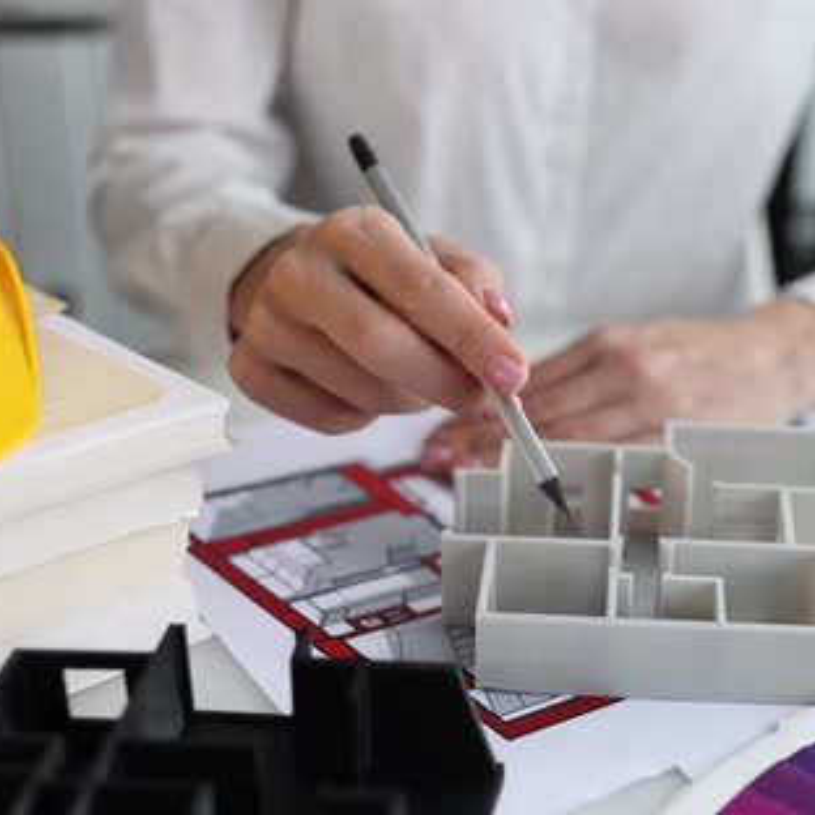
the white architectural model near [656, 570] depth (from camera) (mm) = 793
camera depth of point [547, 515] (mm) = 819
point [753, 139] rearward offset from the pen near [500, 400] (mm) = 397
point [205, 286] distance to camera (mm) = 965
point [690, 565] camera distance (mm) = 759
Euclidean distance the white architectural model near [656, 570] to point [690, 565] (mm) = 36
est. distance point [547, 515] to point [753, 139] (mm) = 449
